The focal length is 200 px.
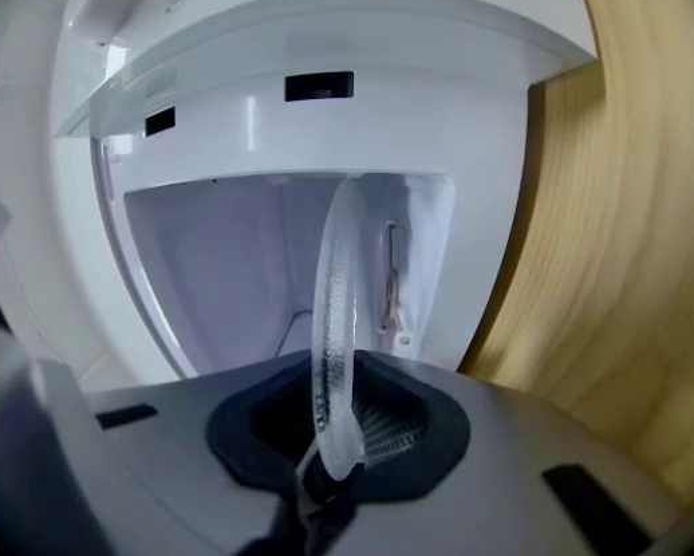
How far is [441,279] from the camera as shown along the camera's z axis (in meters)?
0.084

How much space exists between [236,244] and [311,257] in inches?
6.89

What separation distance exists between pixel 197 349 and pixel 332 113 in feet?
0.675

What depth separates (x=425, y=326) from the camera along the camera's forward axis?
98mm

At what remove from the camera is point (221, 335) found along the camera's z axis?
0.195 m

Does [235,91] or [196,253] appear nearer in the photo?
[235,91]

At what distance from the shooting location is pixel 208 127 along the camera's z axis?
5.9cm

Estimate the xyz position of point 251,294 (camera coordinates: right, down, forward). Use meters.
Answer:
(-0.130, 0.024, 0.262)

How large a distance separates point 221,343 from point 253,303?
0.084 meters

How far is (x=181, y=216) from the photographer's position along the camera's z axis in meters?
0.125

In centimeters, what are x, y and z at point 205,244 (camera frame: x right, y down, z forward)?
(-12.9, -2.8, 16.0)

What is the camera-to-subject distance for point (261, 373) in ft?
0.258

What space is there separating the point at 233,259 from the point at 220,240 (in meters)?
0.033

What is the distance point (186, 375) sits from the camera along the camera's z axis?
16.3 cm

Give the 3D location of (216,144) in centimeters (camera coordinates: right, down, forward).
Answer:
(-5.3, -5.3, 6.3)

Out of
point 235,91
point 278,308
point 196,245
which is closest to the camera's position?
point 235,91

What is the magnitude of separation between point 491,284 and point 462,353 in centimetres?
4.6

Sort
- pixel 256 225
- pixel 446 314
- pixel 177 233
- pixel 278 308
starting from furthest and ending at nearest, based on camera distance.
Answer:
pixel 278 308 → pixel 256 225 → pixel 177 233 → pixel 446 314

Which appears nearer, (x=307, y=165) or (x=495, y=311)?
(x=307, y=165)

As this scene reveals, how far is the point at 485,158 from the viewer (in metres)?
0.057

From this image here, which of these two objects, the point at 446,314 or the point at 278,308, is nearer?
the point at 446,314

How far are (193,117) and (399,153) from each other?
87mm

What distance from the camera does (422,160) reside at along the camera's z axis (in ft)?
0.199
